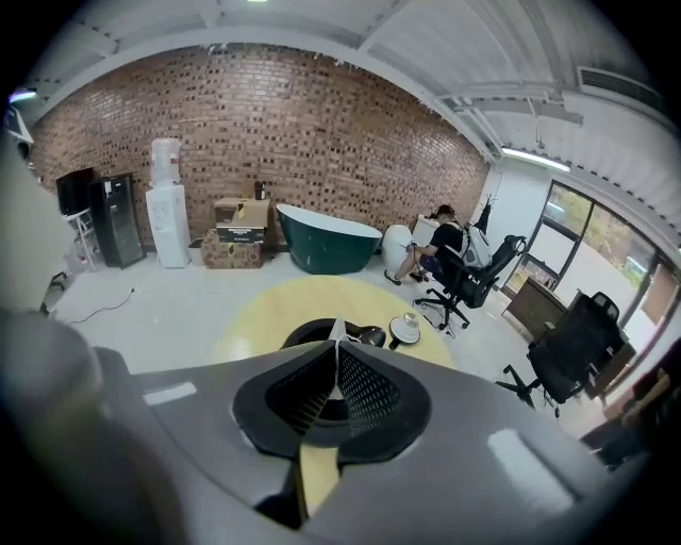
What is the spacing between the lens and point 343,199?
6.587 ft

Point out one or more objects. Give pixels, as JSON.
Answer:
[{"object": "thin white string", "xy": [345, 340]}]

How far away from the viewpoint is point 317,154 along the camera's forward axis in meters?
1.61

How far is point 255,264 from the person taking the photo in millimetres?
1663

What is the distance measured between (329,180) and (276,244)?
1065 millimetres

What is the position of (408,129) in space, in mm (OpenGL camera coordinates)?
(928, 1881, -1693)

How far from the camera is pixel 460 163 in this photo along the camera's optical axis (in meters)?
2.22

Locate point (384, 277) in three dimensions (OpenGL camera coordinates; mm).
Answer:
(587, -130, -2063)

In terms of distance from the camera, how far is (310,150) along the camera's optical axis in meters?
1.56

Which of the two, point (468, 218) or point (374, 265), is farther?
point (468, 218)

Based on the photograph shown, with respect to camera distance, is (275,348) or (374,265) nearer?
(275,348)

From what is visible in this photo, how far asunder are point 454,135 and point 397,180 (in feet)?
4.88

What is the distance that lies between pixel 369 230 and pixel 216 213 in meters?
1.80

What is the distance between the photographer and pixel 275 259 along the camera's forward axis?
76.47 inches

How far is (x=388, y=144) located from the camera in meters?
1.75

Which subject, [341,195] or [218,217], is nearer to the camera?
[218,217]

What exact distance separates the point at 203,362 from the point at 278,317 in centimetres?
97.6

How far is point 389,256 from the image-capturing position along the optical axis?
2.17 m
